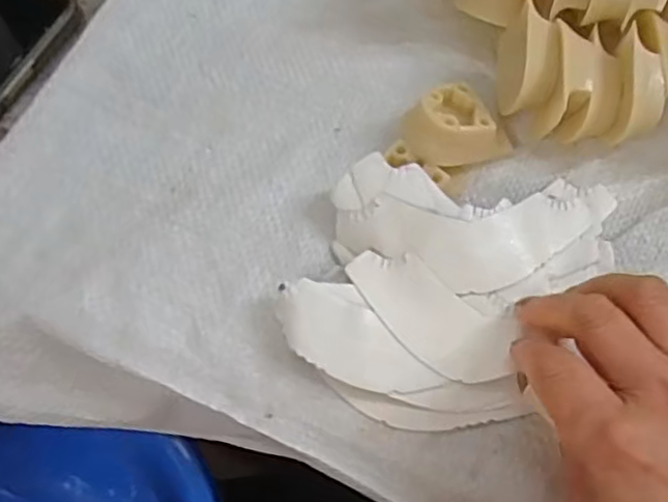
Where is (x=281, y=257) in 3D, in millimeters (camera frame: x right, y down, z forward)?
(-21, 4, 308)

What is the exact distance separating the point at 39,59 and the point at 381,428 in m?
0.243

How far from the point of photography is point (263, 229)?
0.315m

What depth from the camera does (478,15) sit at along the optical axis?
324mm

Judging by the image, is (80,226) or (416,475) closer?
(416,475)

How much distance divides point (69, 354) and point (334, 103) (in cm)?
16.2

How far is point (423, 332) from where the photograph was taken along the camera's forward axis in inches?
10.81

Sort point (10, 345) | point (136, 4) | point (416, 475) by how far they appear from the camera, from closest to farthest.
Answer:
point (416, 475), point (10, 345), point (136, 4)

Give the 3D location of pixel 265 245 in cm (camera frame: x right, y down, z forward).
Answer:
(-2.8, -0.2, 31.2)

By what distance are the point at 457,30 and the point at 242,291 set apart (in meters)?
0.166

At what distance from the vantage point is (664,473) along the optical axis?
0.625 feet

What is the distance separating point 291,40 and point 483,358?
18.6 centimetres

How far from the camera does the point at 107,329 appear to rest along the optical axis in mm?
302

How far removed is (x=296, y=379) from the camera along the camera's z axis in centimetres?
28.6

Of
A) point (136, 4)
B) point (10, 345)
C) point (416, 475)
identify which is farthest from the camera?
point (136, 4)

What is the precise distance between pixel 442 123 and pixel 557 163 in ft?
0.199

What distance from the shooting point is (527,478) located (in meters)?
0.260

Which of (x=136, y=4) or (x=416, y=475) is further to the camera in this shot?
(x=136, y=4)

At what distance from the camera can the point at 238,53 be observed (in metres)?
0.349

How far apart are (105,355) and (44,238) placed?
0.202ft

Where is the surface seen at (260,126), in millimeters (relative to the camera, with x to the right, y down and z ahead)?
(-32, -58, 336)

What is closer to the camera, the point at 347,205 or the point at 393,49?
the point at 347,205

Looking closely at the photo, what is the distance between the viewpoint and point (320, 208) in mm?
316
